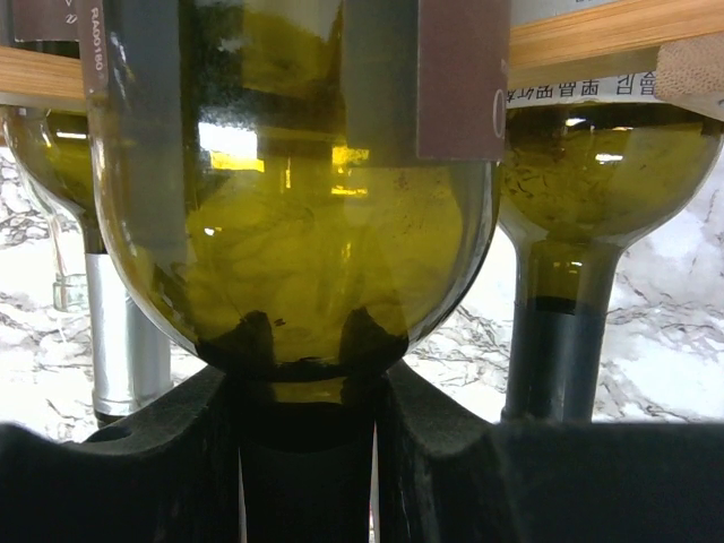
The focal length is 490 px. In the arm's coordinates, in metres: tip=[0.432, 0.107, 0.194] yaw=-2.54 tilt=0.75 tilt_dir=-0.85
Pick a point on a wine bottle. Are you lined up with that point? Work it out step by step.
Wine bottle: at (35, 27)
Spot straight below the gripper: (315, 336)
Gap right in the picture: about -0.062 m
Gap up in the picture: about 0.083 m
Picture right, in the arm's axes = (cos(yaw), sin(yaw)) = (cos(-2.54), sin(-2.54)) = (-0.824, -0.566)
Picture up, in the arm's axes = (-sin(yaw), cos(yaw)) = (0.566, -0.824)
Move = gap right * picture right + gap up * picture up = -0.062 * (-0.824, -0.566) + 0.083 * (0.566, -0.824) = (0.098, -0.033) m
Target = tip + move = (0.432, 0.107) + (0.098, -0.033) = (0.530, 0.074) m
Length of the move = sqrt(0.098^2 + (-0.033)^2) = 0.103 m
Lined up (within 0.02 m)? 0.103 >= 0.02, so no
